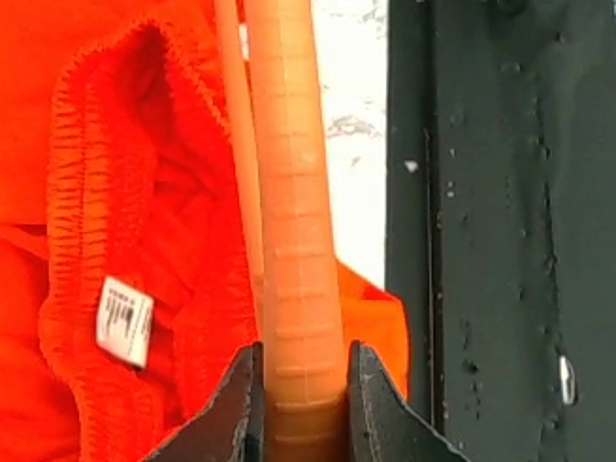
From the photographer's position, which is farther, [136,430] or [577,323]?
[577,323]

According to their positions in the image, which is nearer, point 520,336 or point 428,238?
point 520,336

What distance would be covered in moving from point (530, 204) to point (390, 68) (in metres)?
0.11

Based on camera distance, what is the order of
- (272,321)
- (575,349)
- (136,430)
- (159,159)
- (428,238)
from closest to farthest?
(272,321)
(136,430)
(159,159)
(575,349)
(428,238)

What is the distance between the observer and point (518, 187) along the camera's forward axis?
1.309ft

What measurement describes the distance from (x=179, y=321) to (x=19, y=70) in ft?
0.47

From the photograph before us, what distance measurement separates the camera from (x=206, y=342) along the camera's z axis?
1.024ft

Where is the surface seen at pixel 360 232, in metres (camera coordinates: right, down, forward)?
(0.027, 0.001, 0.385)

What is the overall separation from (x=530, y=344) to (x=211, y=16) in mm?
235

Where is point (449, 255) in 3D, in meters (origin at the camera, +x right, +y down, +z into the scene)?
(0.073, 0.013, 0.382)

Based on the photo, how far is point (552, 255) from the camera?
0.39 metres

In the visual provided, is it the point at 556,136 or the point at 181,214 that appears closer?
the point at 181,214

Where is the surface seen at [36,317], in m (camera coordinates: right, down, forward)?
(-0.117, 0.038, 0.319)

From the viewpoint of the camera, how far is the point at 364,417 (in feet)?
0.34

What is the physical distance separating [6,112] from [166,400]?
15.3cm

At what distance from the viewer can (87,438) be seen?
0.855ft

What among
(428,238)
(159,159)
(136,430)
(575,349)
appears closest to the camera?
(136,430)

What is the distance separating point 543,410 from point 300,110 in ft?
0.92

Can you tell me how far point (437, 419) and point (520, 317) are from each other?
0.221 ft

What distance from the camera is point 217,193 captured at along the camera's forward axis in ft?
1.13

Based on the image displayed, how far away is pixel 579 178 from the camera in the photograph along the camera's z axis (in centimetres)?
40.3

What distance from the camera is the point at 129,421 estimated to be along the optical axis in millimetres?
286

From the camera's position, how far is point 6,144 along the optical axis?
0.34 metres
